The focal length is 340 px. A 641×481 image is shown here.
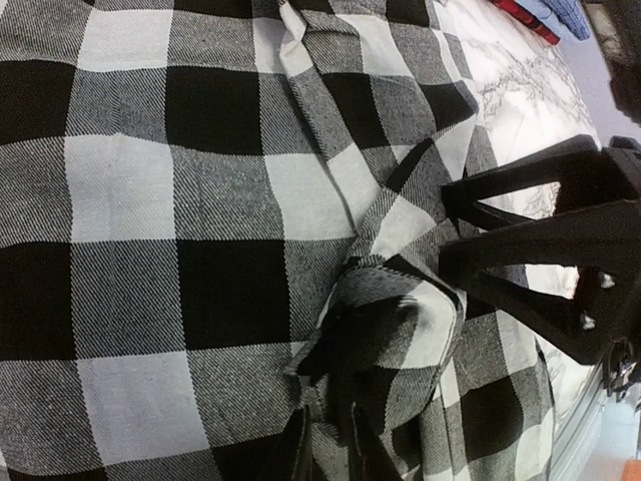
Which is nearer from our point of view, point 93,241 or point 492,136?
point 93,241

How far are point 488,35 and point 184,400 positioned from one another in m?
0.39

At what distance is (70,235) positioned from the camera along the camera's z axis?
9.2 centimetres

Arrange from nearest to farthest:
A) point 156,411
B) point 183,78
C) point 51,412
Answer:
point 51,412
point 156,411
point 183,78

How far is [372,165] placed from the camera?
0.486ft

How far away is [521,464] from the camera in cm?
14.6

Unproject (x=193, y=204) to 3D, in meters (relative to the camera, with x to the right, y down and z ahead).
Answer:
(-0.045, -0.014, 0.108)

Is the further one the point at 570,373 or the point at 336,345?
the point at 570,373

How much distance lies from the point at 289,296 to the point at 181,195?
5.4 cm

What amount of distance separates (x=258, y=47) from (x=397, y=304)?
128mm

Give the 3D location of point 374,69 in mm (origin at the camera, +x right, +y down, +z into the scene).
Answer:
(23, -87, 149)

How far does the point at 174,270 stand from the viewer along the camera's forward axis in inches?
4.23

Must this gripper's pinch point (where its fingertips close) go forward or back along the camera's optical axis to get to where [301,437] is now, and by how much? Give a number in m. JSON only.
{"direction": "back", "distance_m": 0.019}

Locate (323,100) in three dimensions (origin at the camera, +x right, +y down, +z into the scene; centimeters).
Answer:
(-0.2, -6.5, 14.1)

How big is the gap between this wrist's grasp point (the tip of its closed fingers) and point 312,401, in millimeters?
16

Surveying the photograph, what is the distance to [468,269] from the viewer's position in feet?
0.39

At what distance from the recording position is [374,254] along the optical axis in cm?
12.2

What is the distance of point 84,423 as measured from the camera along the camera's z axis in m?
0.08

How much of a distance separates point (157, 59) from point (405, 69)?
0.12 meters

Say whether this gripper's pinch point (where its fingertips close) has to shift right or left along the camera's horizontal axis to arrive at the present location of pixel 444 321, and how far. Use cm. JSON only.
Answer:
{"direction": "right", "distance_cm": 4.1}

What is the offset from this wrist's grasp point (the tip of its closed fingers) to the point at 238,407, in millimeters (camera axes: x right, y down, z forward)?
(-33, 5, 18)

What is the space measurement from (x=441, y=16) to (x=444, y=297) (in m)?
0.20

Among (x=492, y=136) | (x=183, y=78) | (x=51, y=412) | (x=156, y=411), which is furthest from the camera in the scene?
(x=492, y=136)

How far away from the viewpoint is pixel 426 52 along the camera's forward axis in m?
0.18

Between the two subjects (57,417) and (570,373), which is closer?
(57,417)

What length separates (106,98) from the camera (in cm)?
10.1

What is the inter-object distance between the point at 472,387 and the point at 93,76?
0.23 meters
